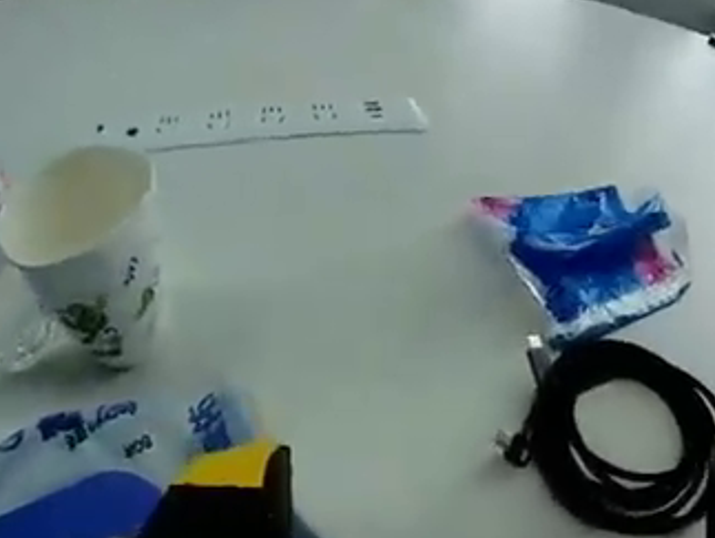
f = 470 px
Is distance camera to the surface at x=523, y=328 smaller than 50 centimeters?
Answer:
Yes.
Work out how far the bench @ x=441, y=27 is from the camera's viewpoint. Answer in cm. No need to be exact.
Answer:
53
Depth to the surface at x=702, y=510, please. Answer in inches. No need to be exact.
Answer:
6
